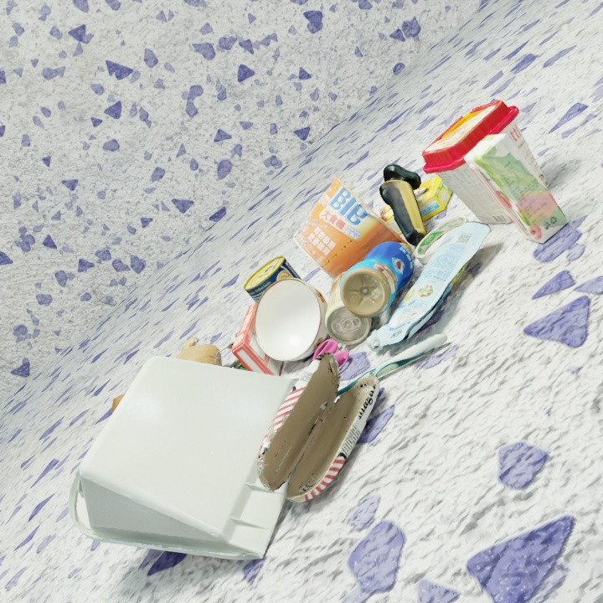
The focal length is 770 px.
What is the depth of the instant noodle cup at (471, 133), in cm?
96.2
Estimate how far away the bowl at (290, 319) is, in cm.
105.7
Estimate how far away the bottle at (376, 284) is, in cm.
98.5
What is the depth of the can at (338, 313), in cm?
99.9
